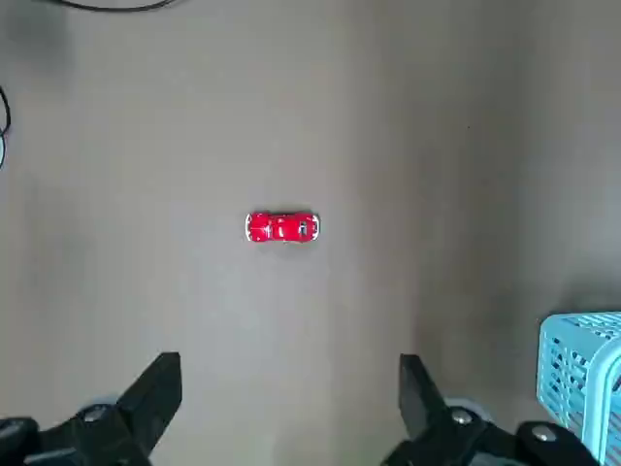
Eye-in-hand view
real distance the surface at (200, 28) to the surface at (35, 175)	0.357 m.
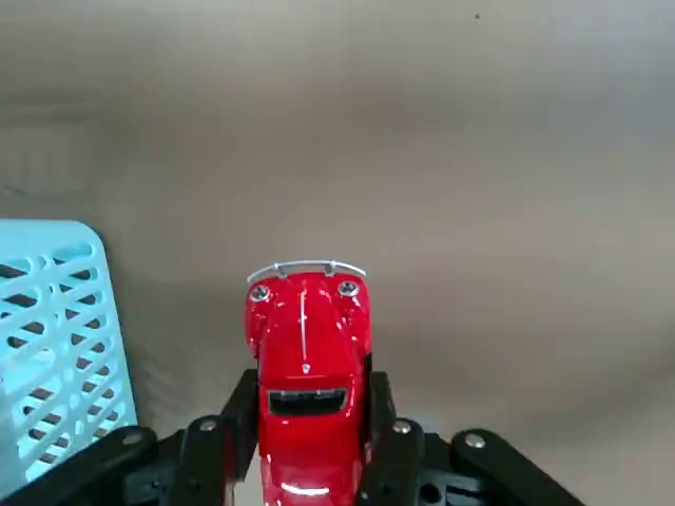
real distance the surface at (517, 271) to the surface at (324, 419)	0.278 m.
